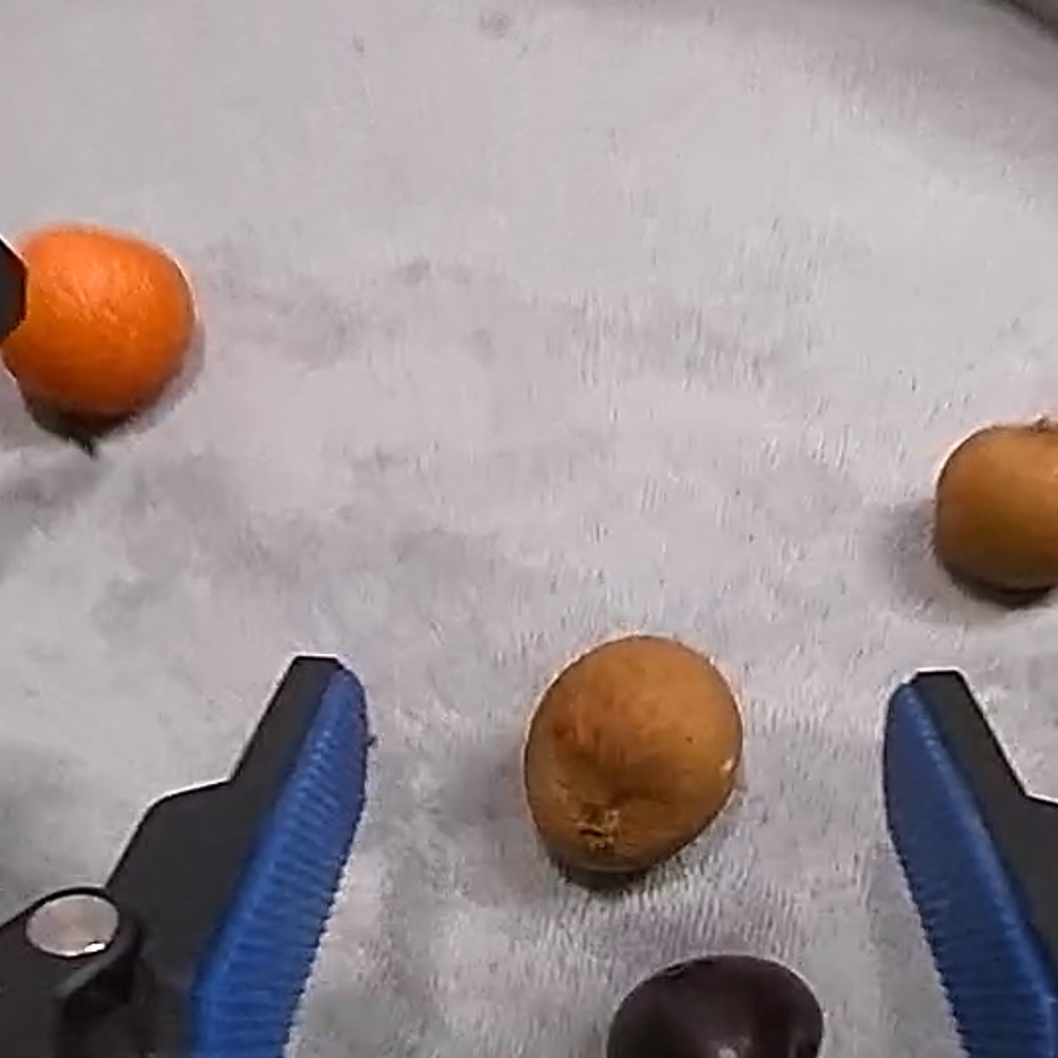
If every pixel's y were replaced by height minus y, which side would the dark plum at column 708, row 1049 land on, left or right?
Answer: Right.
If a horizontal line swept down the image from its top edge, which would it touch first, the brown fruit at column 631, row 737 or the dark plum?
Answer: The brown fruit.
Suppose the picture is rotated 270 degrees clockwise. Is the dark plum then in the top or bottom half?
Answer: Top.
